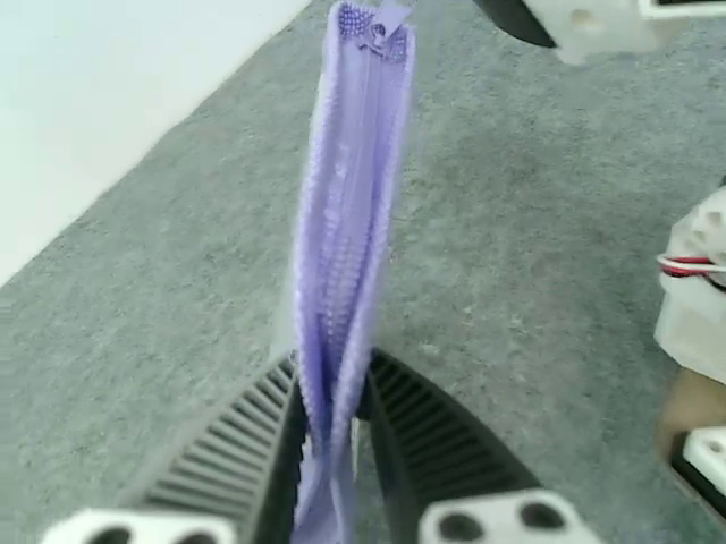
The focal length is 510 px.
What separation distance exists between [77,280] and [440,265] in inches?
12.20

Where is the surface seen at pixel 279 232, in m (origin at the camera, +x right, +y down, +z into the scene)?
(-0.064, -0.032, 0.401)

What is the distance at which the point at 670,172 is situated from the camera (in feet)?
1.08

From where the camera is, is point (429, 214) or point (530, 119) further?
point (530, 119)

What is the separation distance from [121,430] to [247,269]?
0.14 meters

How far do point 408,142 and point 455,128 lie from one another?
39mm

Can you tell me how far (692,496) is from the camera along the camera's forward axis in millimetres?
218

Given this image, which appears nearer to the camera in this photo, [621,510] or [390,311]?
[621,510]

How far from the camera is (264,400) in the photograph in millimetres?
101

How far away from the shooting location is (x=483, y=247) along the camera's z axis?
334 mm

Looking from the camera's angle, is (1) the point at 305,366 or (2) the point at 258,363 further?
(2) the point at 258,363

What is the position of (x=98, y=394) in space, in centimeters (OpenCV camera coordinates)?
(-17.8, 8.2, 34.8)

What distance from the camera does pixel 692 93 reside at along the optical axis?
368 mm

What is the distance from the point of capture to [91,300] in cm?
41.3

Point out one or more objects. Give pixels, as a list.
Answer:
- pouch [346, 217]

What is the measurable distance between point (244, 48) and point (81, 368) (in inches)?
16.64

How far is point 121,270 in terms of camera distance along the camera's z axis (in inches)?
16.85

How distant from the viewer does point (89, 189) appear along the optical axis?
50.6 centimetres
